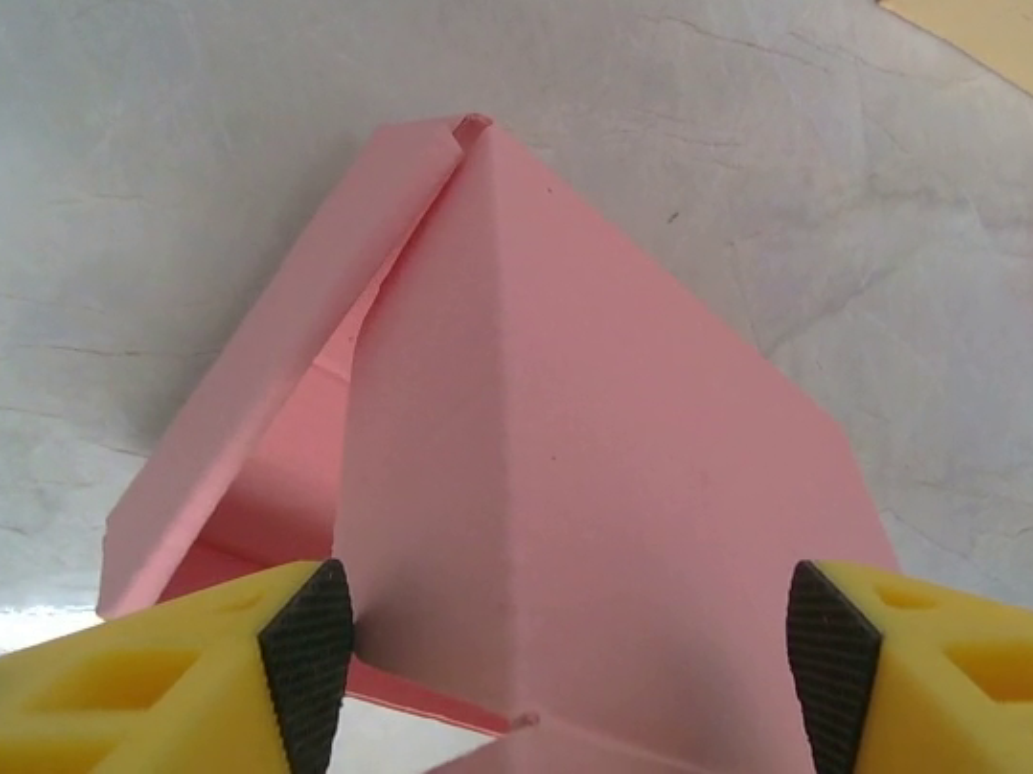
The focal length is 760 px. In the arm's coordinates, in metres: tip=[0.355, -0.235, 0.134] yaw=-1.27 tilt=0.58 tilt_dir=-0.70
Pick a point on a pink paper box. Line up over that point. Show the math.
Pink paper box: pixel (587, 487)
Where the gripper would land: (568, 601)
Gap right in the picture ≈ 0.008 m
Gap up in the picture ≈ 0.010 m
Picture right, in the arm's axes = (cos(yaw), sin(yaw)) = (cos(-1.27), sin(-1.27)) = (0.296, -0.955)
Picture up, in the arm's axes = (-sin(yaw), cos(yaw)) = (0.955, 0.296)
Move = gap right × picture right + gap up × picture up = 0.008 × (0.296, -0.955) + 0.010 × (0.955, 0.296) = (0.012, -0.005) m
New position = tip + move = (0.355, -0.235) + (0.012, -0.005) = (0.367, -0.240) m
Length of the move = √(0.012² + (-0.005)²) = 0.013 m
Lined up already (within 0.02 m)? 0.013 < 0.02, so yes
